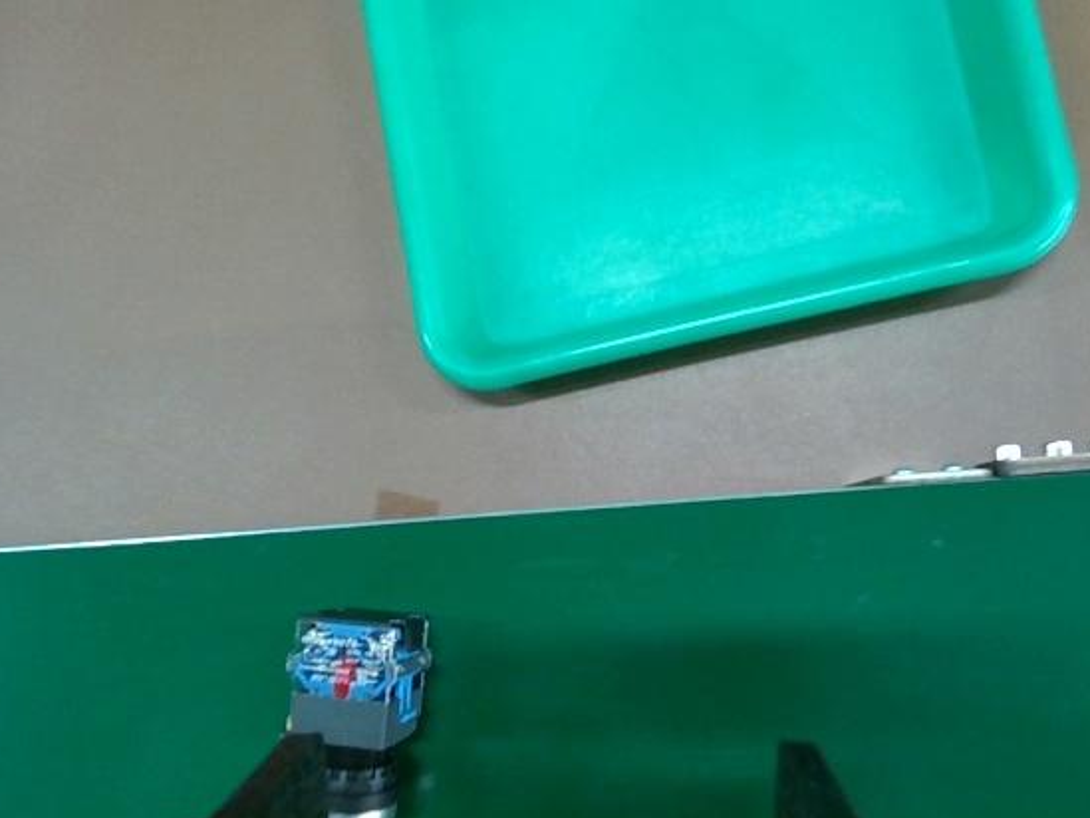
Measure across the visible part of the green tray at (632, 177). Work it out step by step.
True size ≈ 25.1 cm
Opposite edges: (398, 199), (1052, 90)
Size in the image = √((1052 - 398)² + (199 - 90)²) = 663 px
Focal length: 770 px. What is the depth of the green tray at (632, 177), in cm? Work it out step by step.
Distance from the camera = focal length · true size / size in the image = 770 · 25.1 / 663 = 29.2 cm
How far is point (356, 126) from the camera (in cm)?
34.9
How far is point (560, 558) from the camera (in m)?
0.25
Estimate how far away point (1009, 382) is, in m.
0.29
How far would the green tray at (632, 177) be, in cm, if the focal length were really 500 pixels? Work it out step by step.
Distance from the camera = focal length · true size / size in the image = 500 · 25.1 / 663 = 18.9 cm
